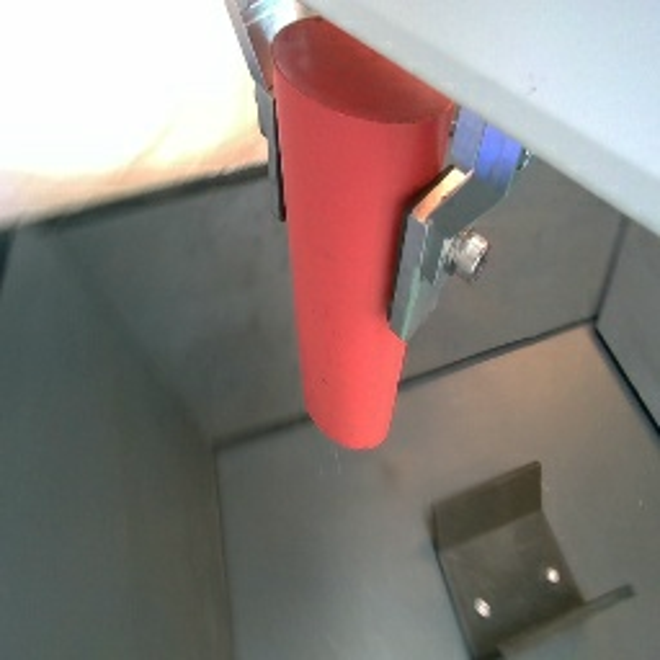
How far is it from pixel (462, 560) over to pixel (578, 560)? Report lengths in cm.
around 12.0 cm
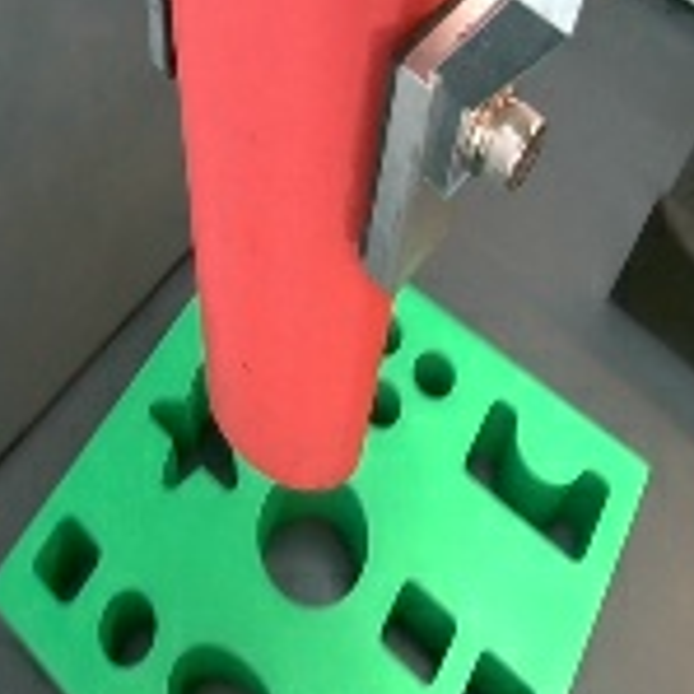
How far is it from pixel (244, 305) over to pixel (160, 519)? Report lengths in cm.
around 20.2 cm
